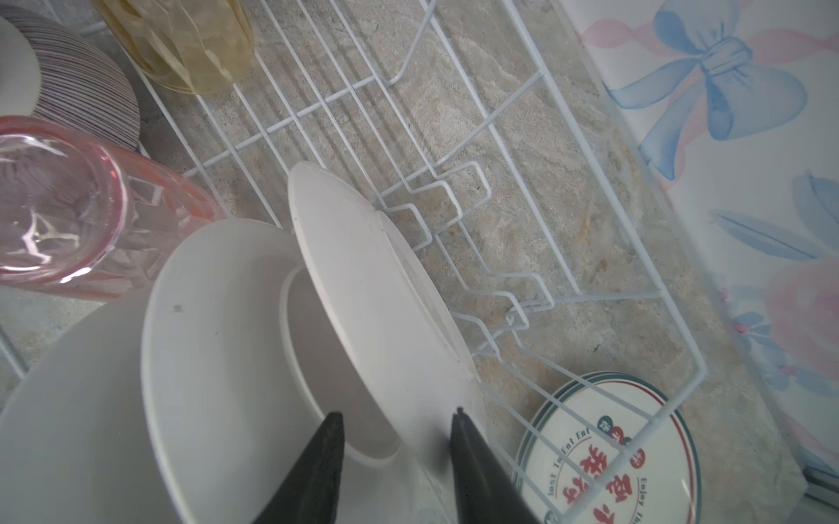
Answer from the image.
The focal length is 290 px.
**The dish rack at (426, 179), relative to the gripper: left side or right side?
Options: left | right**
right

**The round white teal-rimmed plate at (653, 494), relative to the gripper: left side or right side?
Options: right | left**
right

**2 in forward along the gripper axis — would that still leave it short of the round white teal-rimmed plate at (653, 494)?
Options: No | Yes**
Yes

**The dish rack at (426, 179): still ahead of the fingertips after they advance 10 in in the direction they face?
Options: Yes | No**
No

